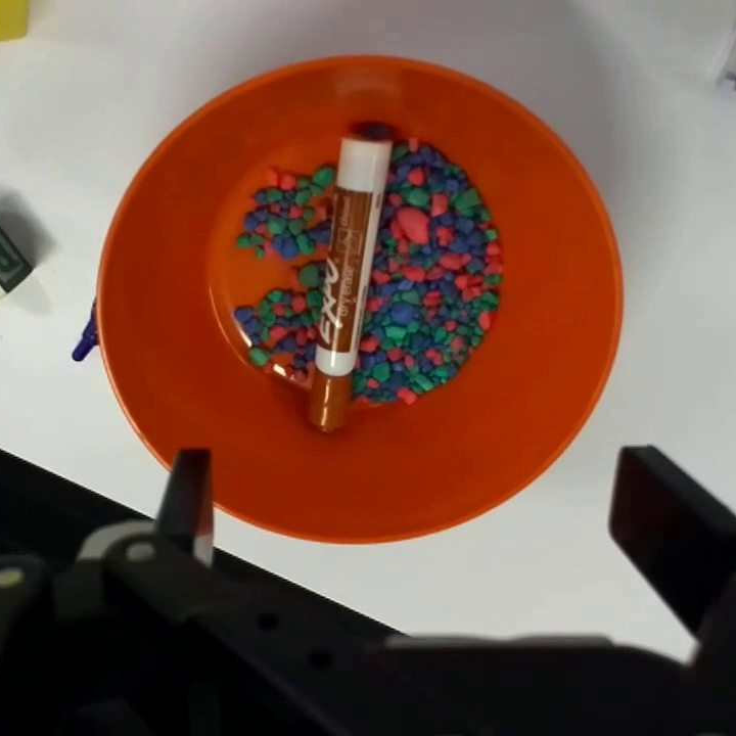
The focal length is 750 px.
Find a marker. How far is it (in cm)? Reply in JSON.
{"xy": [364, 151], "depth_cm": 26.3}
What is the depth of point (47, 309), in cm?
33.0
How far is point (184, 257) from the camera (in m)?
0.296
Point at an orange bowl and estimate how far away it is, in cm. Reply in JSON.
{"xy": [381, 481], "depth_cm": 30.9}
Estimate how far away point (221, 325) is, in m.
0.323
